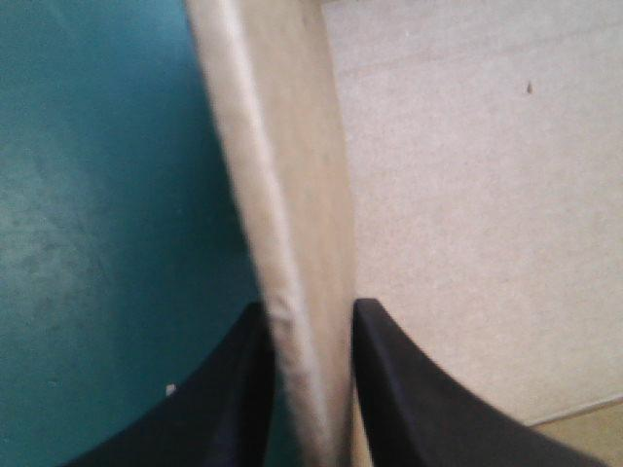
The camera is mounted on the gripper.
<question>Give the depth of pixel (178, 76) relative to the camera. Use cm.</question>
<answer>Approximately 15.0 cm</answer>
<question>Is the distance from the camera to pixel (47, 307) smaller than the distance from the camera to pixel (529, 378)? Answer yes or no.</question>
<answer>Yes</answer>
<question>From where this photo was taken, how far away is pixel (81, 80) in cm?</question>
<answer>Approximately 14.7 cm</answer>
<question>Is pixel (197, 387) less than 13 cm away from where the picture was taken? Answer yes or no.</question>
<answer>Yes</answer>
<question>How much distance separates the camera from pixel (541, 108) in cm?</question>
<answer>Approximately 16.6 cm</answer>
<question>Find the depth of pixel (28, 94). Use cm.</question>
<answer>Approximately 14.6 cm</answer>
